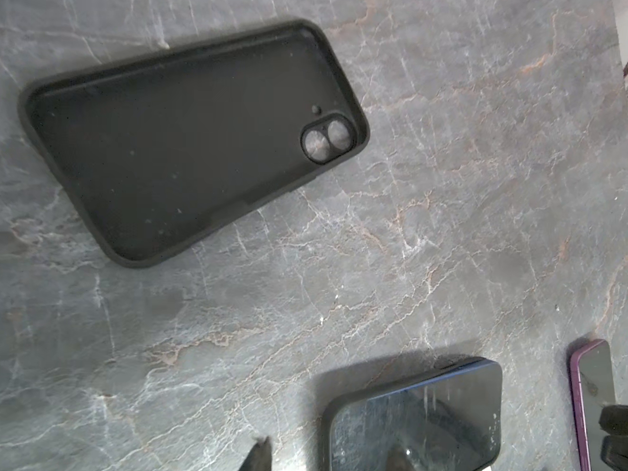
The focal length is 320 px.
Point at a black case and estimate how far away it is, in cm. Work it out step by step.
Position in the image: (189, 143)
Edges: (64, 190), (329, 44)
Span in the image = sqrt((329 - 64)^2 + (190 - 44)^2) = 303 px
Physical span: about 15.4 cm
Distance from the camera = focal length * physical span / span in the image = 320 * 15.4 / 303 = 16.3 cm
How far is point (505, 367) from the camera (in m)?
0.264
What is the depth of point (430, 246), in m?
0.227
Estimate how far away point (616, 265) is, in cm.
38.8
